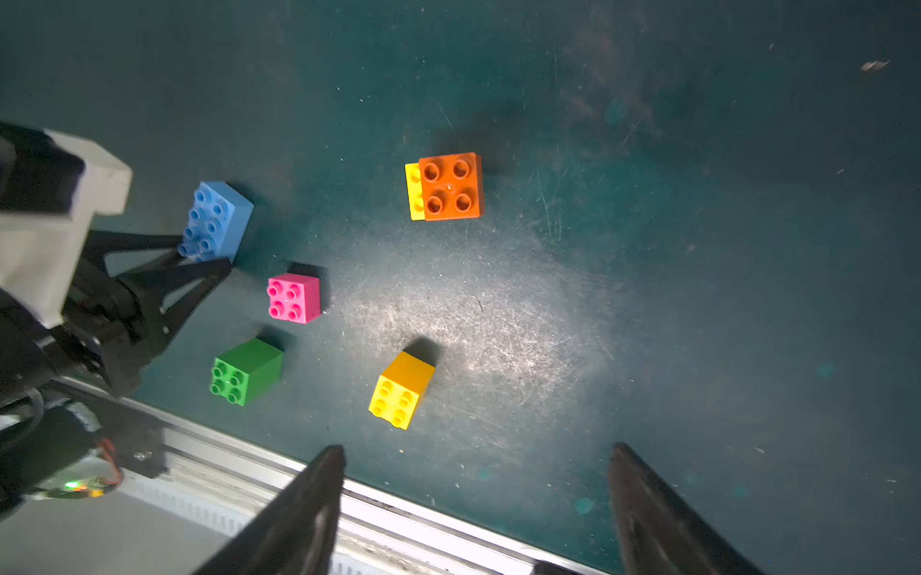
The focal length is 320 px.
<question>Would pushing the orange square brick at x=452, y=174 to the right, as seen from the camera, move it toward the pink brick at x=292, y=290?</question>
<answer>No.</answer>
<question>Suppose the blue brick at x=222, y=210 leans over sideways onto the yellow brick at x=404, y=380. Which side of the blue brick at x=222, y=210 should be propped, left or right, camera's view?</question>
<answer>Right.</answer>
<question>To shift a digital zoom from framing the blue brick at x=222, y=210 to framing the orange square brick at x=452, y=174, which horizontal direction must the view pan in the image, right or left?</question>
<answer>Right.</answer>
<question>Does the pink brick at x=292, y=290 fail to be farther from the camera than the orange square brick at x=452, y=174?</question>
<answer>No.</answer>
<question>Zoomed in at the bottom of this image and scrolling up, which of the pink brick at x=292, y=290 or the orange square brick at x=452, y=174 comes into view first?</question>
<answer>The pink brick.</answer>
